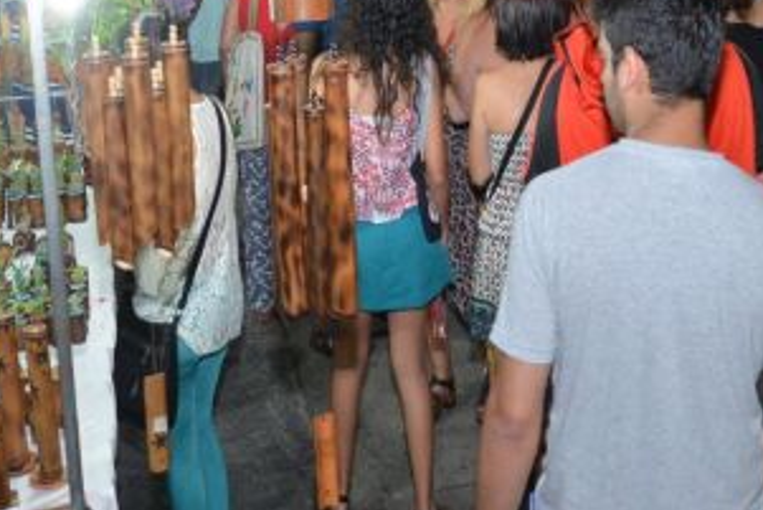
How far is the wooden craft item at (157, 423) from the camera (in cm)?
355.9
